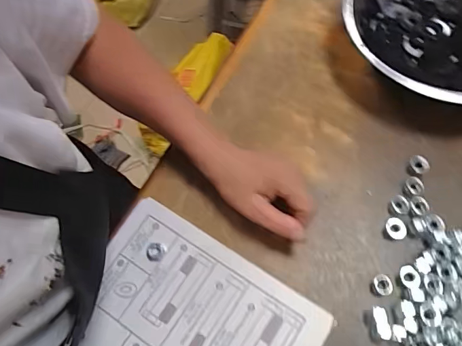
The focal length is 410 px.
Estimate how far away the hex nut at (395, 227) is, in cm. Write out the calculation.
Opposite edges: (395, 217), (395, 240)
True span ≈ 2.4 cm
Apparent span = 240 - 217 = 23 px
Depth = focal length · true span / apparent span = 410 · 2.4 / 23 = 42.8 cm
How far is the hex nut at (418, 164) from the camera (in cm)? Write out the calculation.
Opposite edges: (409, 164), (429, 164)
True span ≈ 2.2 cm
Apparent span = 429 - 409 = 20 px
Depth = focal length · true span / apparent span = 410 · 2.2 / 20 = 45.1 cm
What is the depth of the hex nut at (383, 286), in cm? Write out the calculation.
Opposite edges: (382, 274), (382, 296)
True span ≈ 2.2 cm
Apparent span = 296 - 274 = 22 px
Depth = focal length · true span / apparent span = 410 · 2.2 / 22 = 41.0 cm
